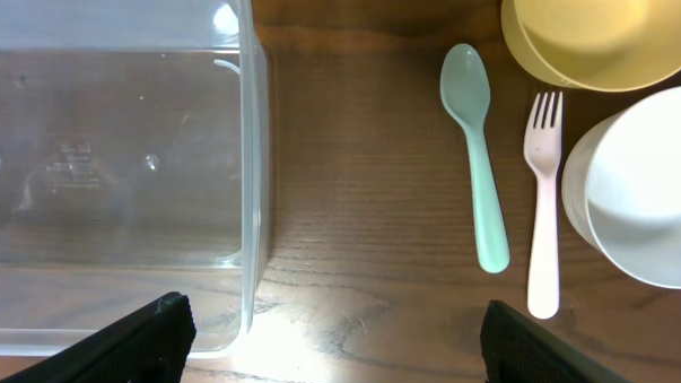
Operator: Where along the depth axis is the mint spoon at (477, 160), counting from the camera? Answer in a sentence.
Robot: The camera is separated from the mint spoon at (477, 160) by 25.9 cm.
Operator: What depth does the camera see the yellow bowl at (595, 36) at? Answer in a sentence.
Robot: The estimated depth of the yellow bowl at (595, 36) from the camera is 25.4 cm.
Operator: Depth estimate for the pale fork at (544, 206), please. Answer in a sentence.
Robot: From the viewpoint of this photo, the pale fork at (544, 206) is 26.2 cm away.
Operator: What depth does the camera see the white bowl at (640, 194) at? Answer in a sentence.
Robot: The depth at the white bowl at (640, 194) is 26.2 cm.
